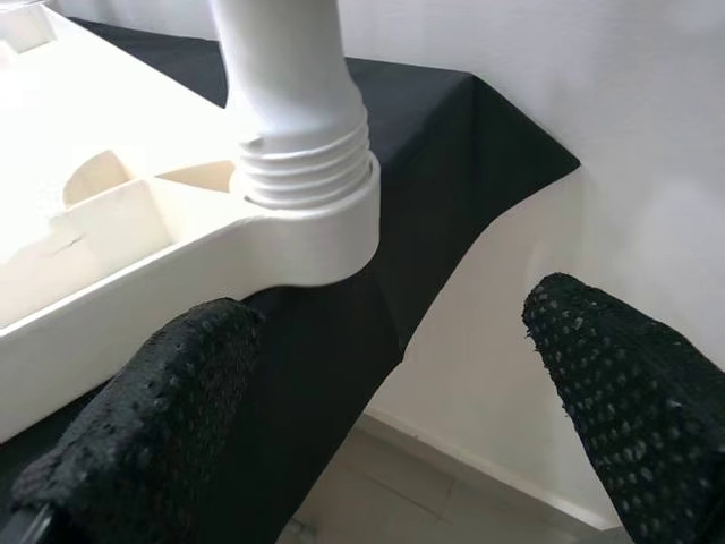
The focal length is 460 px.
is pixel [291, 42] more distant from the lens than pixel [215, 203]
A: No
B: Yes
A: No
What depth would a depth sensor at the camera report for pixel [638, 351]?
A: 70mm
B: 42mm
A: 70mm
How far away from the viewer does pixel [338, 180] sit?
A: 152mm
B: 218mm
A: 152mm
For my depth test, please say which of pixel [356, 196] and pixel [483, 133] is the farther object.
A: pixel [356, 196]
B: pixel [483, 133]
B: pixel [483, 133]
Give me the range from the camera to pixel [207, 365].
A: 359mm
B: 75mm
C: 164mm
B: 75mm
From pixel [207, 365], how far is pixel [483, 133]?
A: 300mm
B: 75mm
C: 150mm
A: 300mm
